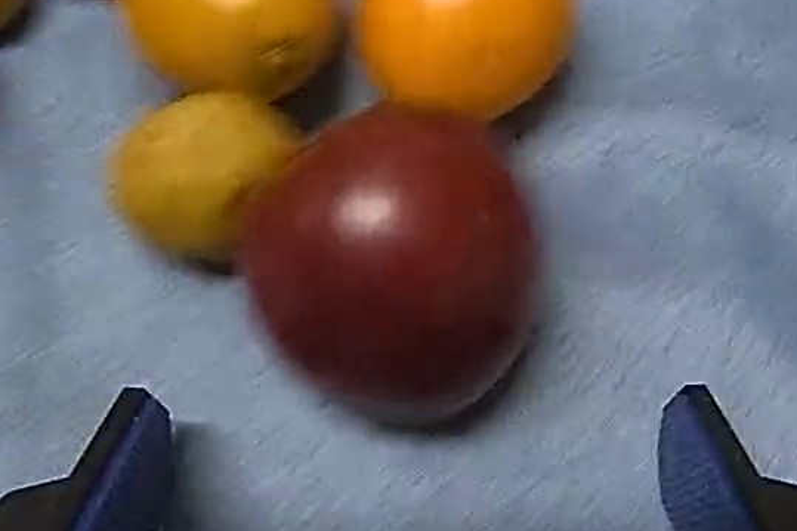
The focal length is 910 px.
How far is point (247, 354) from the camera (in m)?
0.133
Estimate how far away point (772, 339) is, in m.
0.127
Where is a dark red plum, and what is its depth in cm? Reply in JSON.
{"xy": [394, 262], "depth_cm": 10.2}
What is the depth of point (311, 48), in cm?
14.2
